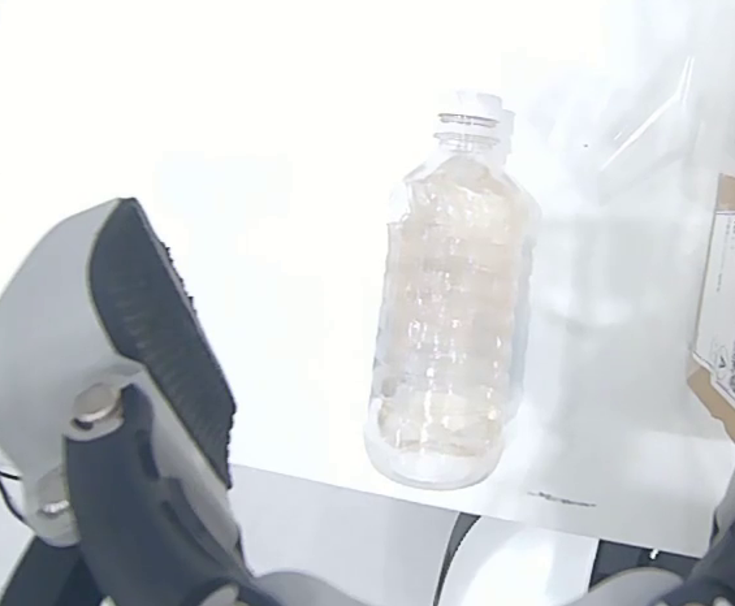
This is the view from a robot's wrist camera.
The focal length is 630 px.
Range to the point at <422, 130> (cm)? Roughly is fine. 26 centimetres.
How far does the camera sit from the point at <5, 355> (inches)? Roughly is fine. 4 inches.
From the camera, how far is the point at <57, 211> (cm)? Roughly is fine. 32 centimetres.
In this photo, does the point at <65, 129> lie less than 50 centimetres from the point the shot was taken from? Yes.
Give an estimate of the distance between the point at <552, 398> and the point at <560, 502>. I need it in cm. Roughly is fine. 5 centimetres.
